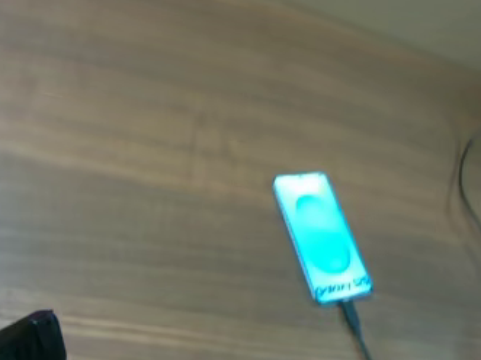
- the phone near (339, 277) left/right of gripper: right
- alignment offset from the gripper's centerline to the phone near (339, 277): 1.7 inches right and 9.2 inches down
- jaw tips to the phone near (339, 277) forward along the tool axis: 12.0 inches
